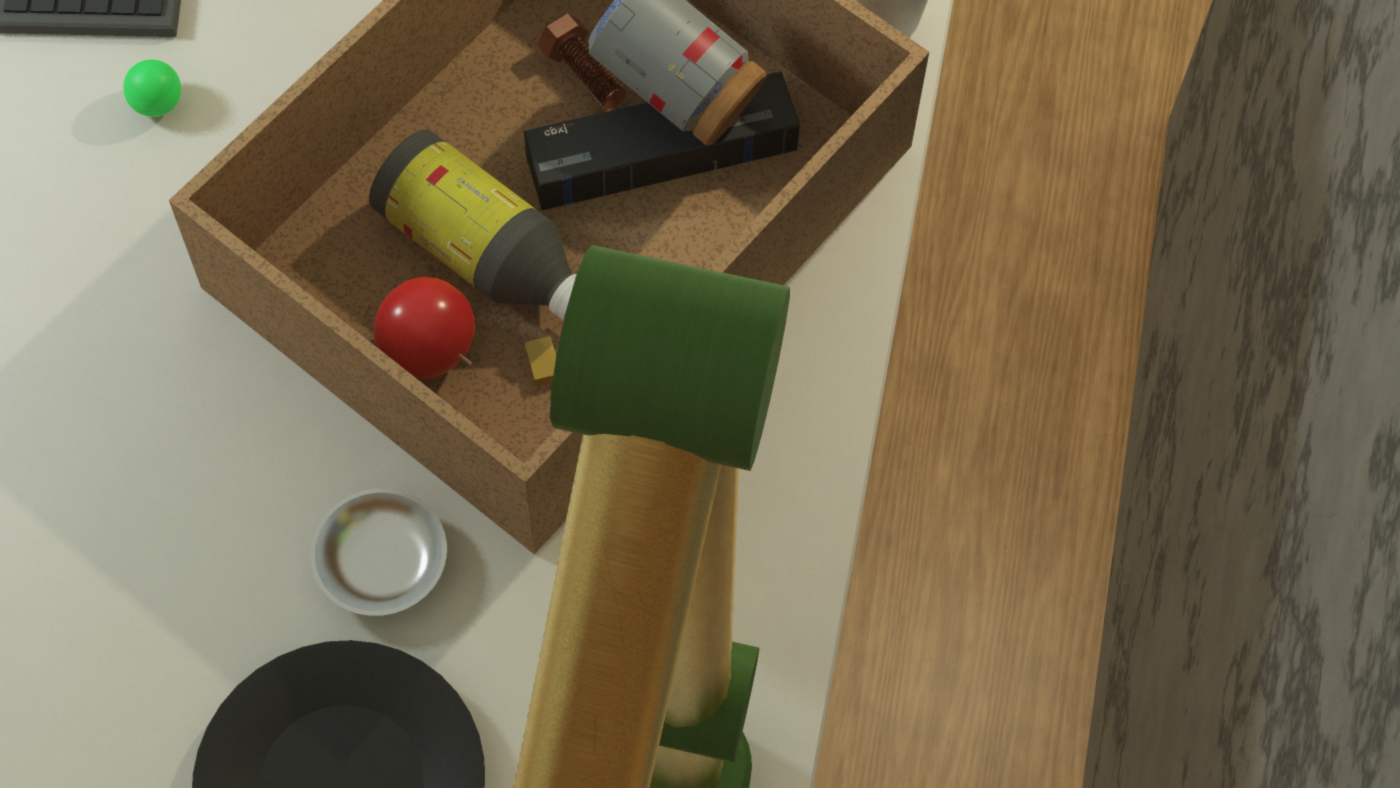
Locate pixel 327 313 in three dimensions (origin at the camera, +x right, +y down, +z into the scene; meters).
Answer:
(-0.230, -0.050, 1.475)

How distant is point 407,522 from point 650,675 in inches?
27.79

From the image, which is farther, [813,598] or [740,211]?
[740,211]

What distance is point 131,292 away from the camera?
5.293 feet

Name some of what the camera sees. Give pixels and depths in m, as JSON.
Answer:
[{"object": "ball", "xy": [152, 88], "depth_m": 1.639}, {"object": "bolt", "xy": [578, 57], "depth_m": 1.667}]

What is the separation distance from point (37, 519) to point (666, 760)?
465mm

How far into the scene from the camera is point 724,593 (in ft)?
3.516

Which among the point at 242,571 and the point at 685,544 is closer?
the point at 685,544

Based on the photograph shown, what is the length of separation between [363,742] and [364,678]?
0.040 meters

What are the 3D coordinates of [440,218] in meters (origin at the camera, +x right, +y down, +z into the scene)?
(-0.171, -0.116, 1.571)

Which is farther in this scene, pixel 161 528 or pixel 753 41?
pixel 753 41

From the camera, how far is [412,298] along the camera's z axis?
5.045ft

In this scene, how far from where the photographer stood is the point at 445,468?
5.021 ft

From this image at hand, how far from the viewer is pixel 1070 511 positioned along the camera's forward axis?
2572mm

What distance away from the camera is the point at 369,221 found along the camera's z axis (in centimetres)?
163.6

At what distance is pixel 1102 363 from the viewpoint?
2.648 m

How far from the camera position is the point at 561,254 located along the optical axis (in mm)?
1576

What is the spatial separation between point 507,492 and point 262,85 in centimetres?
39.8
